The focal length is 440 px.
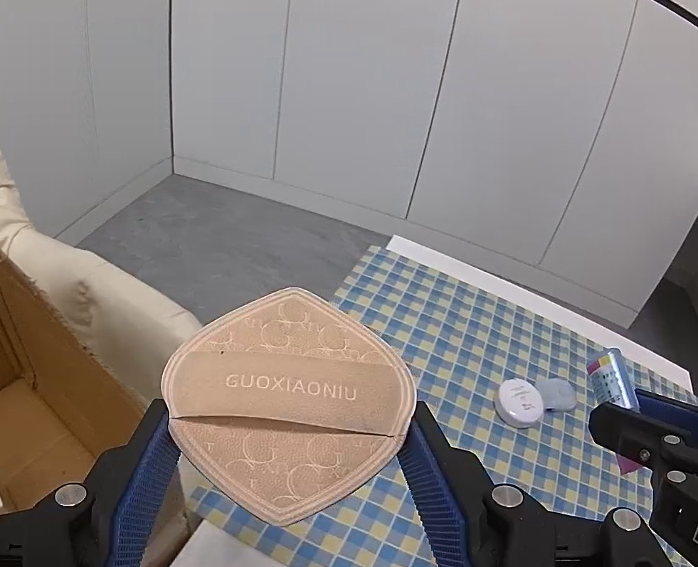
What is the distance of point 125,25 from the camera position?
0.999 meters

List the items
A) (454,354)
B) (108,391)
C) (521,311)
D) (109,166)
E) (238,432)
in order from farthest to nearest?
1. (109,166)
2. (521,311)
3. (454,354)
4. (108,391)
5. (238,432)

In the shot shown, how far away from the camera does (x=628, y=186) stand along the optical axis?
108.4cm

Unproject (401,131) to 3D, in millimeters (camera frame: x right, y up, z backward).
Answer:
(164, 447, -1230)

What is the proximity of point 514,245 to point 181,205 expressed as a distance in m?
1.114

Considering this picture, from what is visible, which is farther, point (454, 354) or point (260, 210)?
point (260, 210)

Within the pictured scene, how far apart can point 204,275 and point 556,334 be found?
92.6cm

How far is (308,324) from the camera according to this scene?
0.408 ft

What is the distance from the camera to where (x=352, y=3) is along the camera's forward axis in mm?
1031

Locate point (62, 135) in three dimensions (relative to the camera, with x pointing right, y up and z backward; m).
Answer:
(-0.761, 0.417, -0.949)

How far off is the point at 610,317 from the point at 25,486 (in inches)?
64.19

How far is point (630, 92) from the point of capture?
0.930 m

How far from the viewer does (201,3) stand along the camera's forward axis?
1118 millimetres

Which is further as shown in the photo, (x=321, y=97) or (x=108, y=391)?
(x=321, y=97)

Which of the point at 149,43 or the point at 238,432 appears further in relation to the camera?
the point at 149,43

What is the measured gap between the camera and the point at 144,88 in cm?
120.8

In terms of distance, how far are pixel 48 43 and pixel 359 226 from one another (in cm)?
111.1

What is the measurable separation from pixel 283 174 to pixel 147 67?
593 mm

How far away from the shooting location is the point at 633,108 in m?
0.953

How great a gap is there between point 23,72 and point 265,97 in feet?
2.441

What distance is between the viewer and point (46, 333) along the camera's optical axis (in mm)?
249

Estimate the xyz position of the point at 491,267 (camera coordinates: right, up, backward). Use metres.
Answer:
(0.477, 0.054, -1.407)

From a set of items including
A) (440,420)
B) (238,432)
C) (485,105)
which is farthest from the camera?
(485,105)
